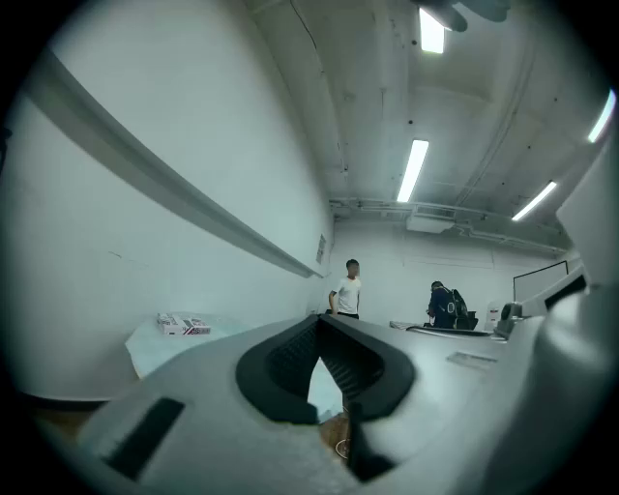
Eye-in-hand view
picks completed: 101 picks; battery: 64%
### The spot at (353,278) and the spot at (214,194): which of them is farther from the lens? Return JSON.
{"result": "spot at (353,278)"}

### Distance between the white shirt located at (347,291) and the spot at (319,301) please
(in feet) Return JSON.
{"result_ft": 4.0}

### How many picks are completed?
101 picks

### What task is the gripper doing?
no clear task; it isn't visibly holding anything

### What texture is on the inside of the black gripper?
ridged

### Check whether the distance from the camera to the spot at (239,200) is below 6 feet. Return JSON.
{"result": true}

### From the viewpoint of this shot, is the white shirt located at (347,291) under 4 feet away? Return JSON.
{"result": false}

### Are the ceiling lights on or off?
on

